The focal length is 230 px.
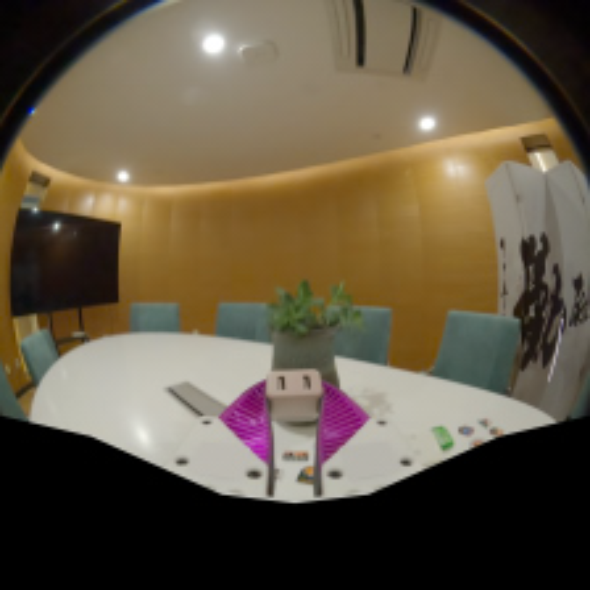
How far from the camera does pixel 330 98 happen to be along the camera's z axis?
1.327 meters

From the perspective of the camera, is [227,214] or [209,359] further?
[227,214]

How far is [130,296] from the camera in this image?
8.723 ft

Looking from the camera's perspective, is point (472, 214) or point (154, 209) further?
point (154, 209)

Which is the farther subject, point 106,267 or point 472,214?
point 106,267

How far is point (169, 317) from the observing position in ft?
5.642

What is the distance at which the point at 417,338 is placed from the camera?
2.264 m

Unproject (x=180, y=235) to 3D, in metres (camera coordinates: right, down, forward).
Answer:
(-1.672, -0.849, 2.985)

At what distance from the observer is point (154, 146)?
1.642 meters

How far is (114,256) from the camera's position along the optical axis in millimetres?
2124

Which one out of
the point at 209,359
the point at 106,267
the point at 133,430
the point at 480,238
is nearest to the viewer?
the point at 133,430

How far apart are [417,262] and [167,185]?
11.299 ft

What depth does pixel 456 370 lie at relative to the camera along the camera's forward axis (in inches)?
37.60

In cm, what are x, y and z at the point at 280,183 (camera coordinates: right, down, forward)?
(-21.4, -159.8, 305.0)

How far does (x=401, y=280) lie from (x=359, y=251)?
613 millimetres

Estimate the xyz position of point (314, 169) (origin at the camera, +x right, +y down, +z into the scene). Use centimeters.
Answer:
(26.7, -171.7, 285.8)

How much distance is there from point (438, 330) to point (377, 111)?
2243mm

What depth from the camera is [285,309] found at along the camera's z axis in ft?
1.681

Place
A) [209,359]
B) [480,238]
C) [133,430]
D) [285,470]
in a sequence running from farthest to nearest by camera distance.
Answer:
[480,238], [209,359], [133,430], [285,470]

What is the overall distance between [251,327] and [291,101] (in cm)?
187.9

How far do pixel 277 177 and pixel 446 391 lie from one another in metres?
3.246

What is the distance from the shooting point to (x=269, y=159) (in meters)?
2.429

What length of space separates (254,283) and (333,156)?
1.981 meters
